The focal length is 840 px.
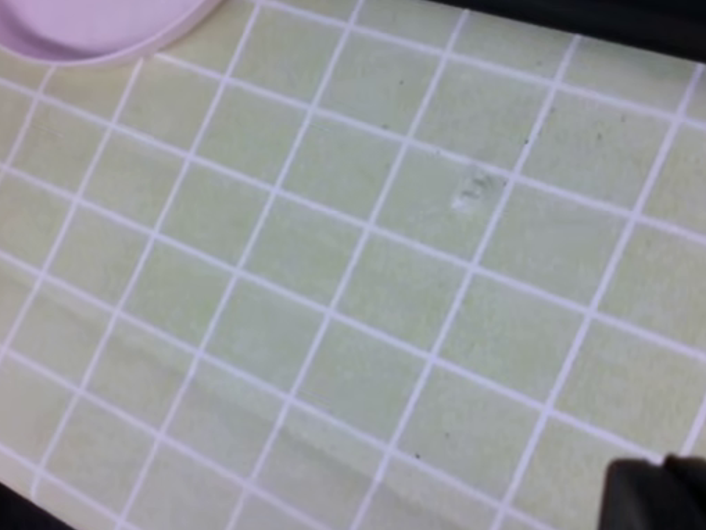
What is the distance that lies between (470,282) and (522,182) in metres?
0.044

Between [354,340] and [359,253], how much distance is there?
3.7cm

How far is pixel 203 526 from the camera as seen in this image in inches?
13.97

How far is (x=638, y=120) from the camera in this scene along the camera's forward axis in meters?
0.334

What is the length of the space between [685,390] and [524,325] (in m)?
0.061

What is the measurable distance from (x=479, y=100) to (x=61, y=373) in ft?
0.733

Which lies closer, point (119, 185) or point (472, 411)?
point (472, 411)

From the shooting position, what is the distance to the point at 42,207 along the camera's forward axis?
40.5 cm

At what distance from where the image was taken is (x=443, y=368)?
0.338m

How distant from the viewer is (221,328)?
14.47 inches

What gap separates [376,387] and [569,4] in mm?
169

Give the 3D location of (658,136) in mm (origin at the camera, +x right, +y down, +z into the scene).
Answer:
(115, -48, 330)

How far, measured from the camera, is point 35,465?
0.383 meters

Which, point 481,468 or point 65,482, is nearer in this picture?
point 481,468

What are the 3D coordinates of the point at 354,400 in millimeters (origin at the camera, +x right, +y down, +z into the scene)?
(1, 56, 346)

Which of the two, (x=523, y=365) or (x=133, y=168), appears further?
(x=133, y=168)

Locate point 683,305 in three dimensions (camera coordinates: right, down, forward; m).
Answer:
(0.121, 0.015, 0.317)

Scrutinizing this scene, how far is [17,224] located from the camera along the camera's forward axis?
40.7cm

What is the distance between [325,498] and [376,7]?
0.210 metres

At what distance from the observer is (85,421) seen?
0.379m

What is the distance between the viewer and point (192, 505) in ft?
1.174
